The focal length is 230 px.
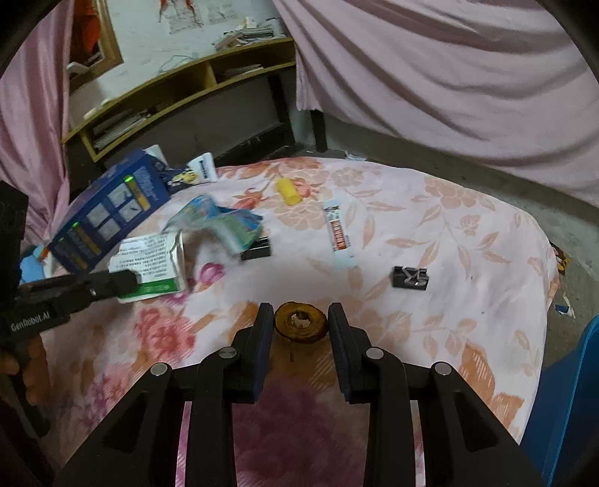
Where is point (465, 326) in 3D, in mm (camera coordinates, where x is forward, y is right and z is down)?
(107, 103, 47)

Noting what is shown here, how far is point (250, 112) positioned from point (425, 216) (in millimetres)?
1336

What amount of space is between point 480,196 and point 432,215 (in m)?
0.062

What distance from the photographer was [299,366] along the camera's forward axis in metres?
0.110

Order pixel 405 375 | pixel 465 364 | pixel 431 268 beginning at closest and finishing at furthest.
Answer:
pixel 405 375, pixel 465 364, pixel 431 268

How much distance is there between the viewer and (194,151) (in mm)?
1075

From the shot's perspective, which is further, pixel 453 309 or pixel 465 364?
pixel 453 309

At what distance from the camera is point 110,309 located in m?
0.158

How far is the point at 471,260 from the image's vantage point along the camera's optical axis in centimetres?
13.7

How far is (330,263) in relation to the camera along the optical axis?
0.169m

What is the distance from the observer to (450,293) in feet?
0.420

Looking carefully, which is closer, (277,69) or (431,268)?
(431,268)

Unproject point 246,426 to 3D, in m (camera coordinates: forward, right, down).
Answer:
(0.089, -0.025, 0.088)

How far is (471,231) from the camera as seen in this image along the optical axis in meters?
0.150

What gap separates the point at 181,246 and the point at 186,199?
131mm

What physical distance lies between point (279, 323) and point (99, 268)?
262 millimetres

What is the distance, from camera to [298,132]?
1367 mm

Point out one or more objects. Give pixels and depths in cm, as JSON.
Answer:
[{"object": "crumpled wrapper", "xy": [221, 221], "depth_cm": 16.3}, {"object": "round brown scrap", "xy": [300, 321], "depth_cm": 11.3}, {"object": "white tube", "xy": [339, 234], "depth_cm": 18.9}]
